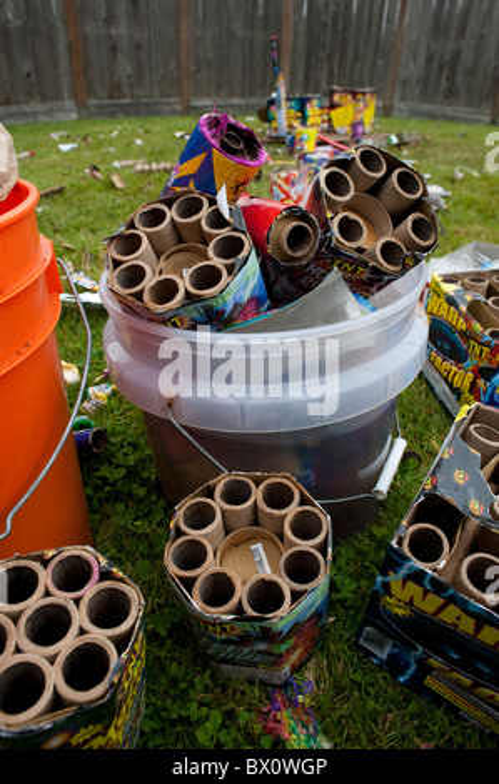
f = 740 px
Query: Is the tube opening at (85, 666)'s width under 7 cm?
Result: Yes.
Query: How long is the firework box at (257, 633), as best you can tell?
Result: 16.3 cm.
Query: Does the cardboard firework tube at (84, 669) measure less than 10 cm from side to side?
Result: Yes.
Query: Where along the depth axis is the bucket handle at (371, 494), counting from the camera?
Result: 72.1 cm.
